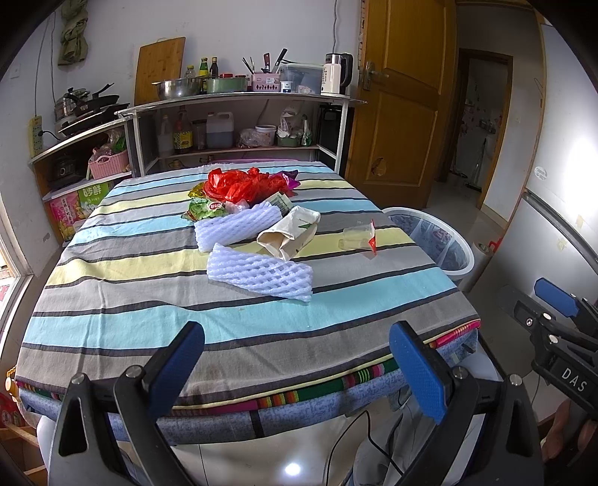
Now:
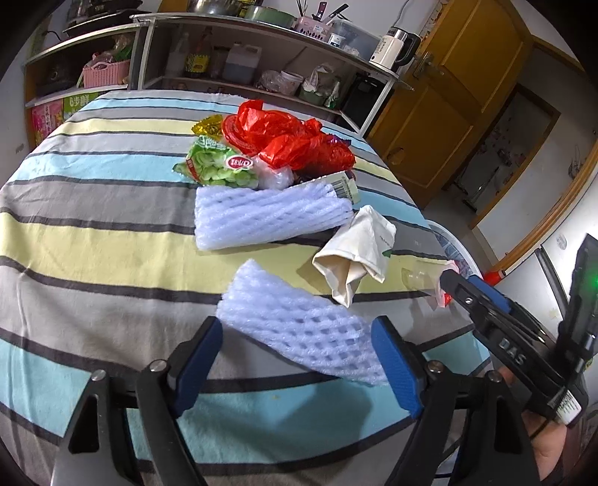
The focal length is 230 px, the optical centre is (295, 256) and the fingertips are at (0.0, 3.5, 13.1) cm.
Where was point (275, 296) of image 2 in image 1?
[228, 255]
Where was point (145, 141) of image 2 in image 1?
[161, 209]
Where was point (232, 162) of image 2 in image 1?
[211, 206]
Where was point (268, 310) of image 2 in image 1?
[225, 262]
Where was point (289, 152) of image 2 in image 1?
[239, 191]
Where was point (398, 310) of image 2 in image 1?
[333, 262]
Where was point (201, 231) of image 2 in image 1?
[199, 242]
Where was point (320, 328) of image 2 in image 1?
[253, 266]
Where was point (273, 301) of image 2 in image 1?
[227, 257]
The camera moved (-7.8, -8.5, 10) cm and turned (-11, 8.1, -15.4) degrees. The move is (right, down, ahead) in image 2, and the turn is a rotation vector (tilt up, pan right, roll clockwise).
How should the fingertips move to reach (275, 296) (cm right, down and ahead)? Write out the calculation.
Same point in image 1: (228, 255)
Lens distortion: small
Corrected for the turn = (228, 255) rotated by (11, -8.1, 15.4) degrees = (198, 185)
Shift in y = 185 - 296 = -111 px
Pixels from centre = 185 - 256 = -71 px
Depth = (focal length * move down - pixels from centre * move ahead) / shift = (230 * (-8.5) - (-71) * 10) / (-111) = (-1955 - (-710)) / (-111) = -1245 / (-111) = 11.2 cm
Right of the camera = (x - centre x) * depth / focal length = (275 - 295) * 11.2 / 230 = -1.0 cm
Down from the camera = (y - centre y) * depth / focal length = (296 - 256) * 11.2 / 230 = 1.9 cm
From the fingertips = (right, down, depth) - fingertips = (-1.0, 1.9, 11.2) - (0.0, 3.5, 13.1) = (-1.0, -1.6, -1.9) cm
Would the fingertips close on that exact spot? no
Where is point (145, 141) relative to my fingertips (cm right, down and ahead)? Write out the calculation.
Same point in image 1: (161, 209)
Lens distortion: too large to triangulate
Depth ≈ 19.7 cm
Right of the camera ≈ -17.2 cm
Down from the camera ≈ -13.2 cm
From the fingertips = (right, down, depth) - fingertips = (-17.2, -13.2, 19.7) - (0.0, 3.5, 13.1) = (-17.2, -16.7, 6.6) cm
Would the fingertips close on that exact spot? no
